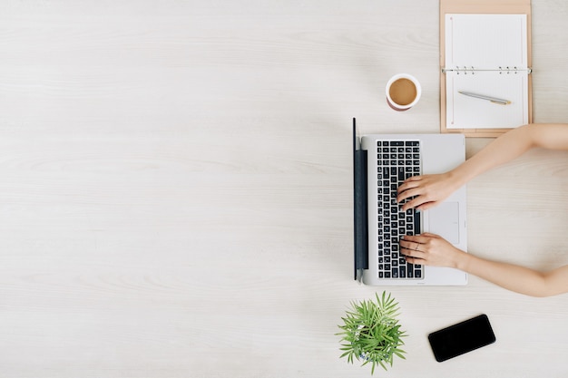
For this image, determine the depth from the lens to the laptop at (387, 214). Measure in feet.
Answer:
5.6 feet
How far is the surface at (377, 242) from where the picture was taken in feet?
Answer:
5.6 feet
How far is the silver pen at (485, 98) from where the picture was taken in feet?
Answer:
5.7 feet
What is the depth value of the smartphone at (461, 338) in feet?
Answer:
5.6 feet
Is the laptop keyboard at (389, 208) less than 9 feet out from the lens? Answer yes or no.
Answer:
yes
